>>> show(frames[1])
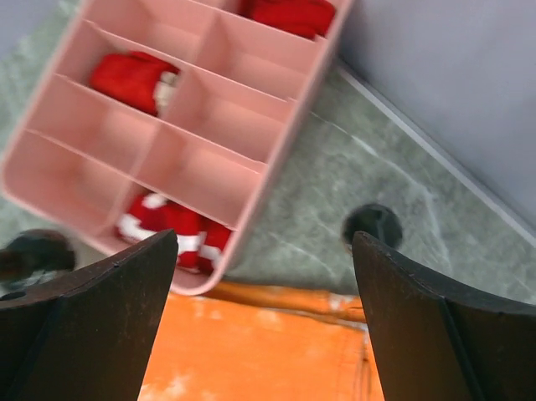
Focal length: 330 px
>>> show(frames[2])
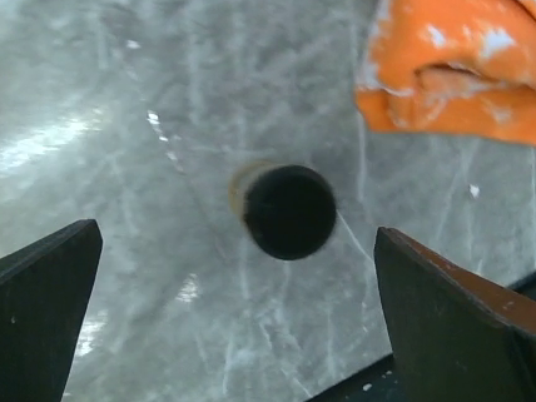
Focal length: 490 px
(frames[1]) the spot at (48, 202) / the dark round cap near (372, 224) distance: 297 millimetres.
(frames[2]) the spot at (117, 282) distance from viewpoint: 302 millimetres.
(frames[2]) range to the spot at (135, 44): 290 millimetres.
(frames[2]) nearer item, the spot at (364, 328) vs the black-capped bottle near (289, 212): The black-capped bottle near (289, 212).
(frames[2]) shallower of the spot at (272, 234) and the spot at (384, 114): The spot at (272, 234).
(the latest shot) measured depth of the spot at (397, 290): 127 millimetres.
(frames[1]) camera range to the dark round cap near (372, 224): 225 millimetres.
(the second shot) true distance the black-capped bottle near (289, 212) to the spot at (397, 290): 87 millimetres.
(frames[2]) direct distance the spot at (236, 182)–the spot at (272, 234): 107 millimetres.
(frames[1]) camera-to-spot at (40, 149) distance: 323 millimetres.
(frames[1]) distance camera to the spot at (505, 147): 297 millimetres.
